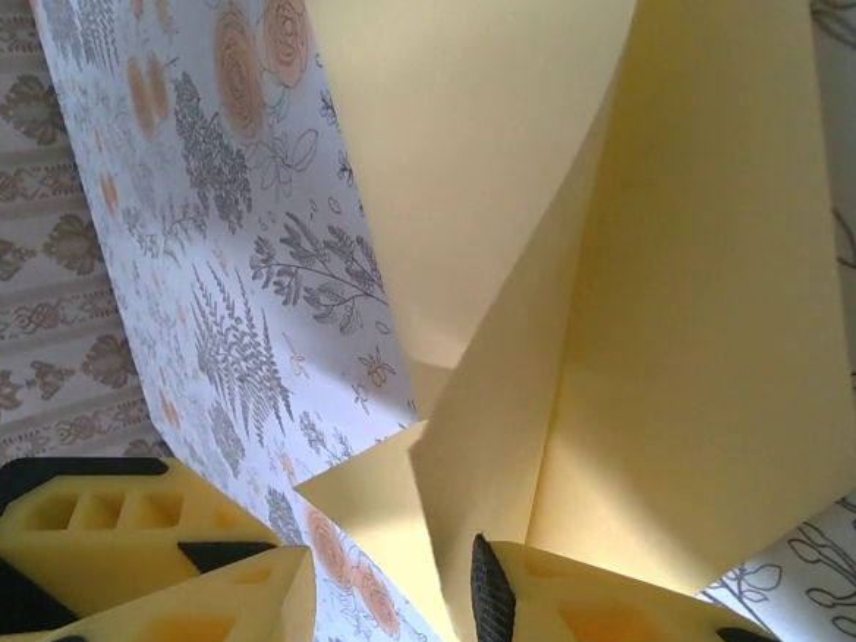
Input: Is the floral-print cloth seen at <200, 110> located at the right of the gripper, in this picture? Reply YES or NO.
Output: NO.
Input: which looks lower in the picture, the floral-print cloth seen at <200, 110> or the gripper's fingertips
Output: The gripper's fingertips.
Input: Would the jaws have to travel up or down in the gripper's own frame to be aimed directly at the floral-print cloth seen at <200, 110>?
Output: Up.
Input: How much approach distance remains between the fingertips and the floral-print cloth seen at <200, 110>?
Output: ~0.18m.
